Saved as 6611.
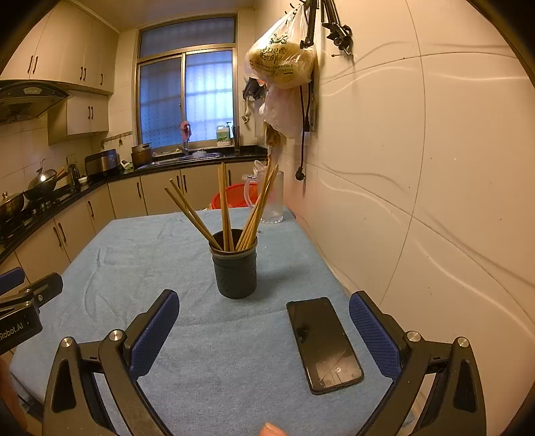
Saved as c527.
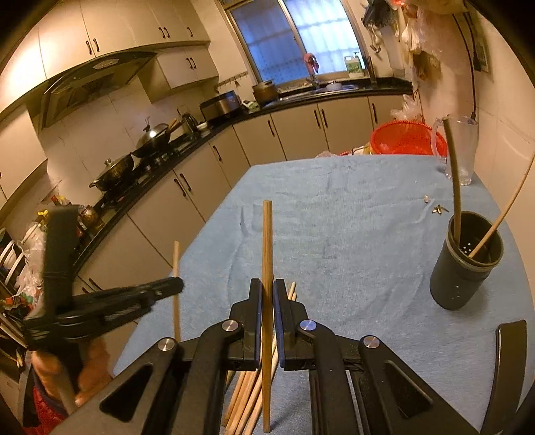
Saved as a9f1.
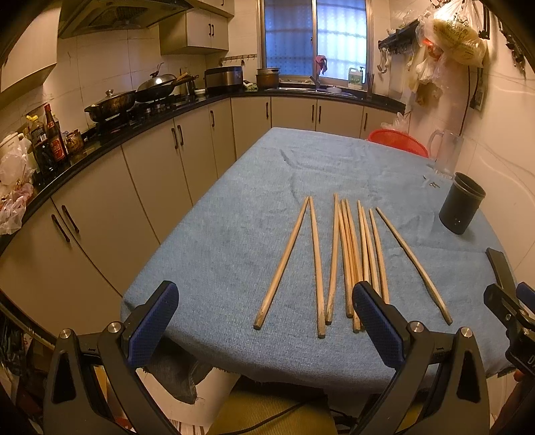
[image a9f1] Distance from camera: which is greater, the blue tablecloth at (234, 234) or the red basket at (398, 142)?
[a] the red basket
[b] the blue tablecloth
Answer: a
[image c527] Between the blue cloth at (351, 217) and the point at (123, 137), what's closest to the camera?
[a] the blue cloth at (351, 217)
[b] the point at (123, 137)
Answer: a
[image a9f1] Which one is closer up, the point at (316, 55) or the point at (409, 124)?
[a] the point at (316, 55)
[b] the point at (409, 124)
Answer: b
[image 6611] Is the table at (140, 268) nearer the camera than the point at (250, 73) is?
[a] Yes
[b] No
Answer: a
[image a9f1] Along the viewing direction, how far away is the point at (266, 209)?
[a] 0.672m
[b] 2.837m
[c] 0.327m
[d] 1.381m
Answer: c
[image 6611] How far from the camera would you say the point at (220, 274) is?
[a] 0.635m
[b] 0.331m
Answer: b
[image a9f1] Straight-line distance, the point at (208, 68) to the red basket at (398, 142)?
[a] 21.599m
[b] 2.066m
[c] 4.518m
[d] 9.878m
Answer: b
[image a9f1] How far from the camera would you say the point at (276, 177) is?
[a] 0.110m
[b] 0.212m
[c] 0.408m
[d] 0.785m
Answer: c
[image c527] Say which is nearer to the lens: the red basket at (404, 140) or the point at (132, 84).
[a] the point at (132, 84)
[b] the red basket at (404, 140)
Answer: b
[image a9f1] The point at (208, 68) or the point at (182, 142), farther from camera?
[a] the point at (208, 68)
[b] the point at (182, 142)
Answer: a
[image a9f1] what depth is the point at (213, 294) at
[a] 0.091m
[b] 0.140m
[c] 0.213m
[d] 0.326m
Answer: c
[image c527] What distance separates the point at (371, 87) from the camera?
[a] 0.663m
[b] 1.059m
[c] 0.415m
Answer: b
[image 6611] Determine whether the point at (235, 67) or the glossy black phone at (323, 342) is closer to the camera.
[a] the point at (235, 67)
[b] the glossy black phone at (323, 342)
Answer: b
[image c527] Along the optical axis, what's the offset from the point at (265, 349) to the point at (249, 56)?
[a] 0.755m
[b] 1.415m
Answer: b
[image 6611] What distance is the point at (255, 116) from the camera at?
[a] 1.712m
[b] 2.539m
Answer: a
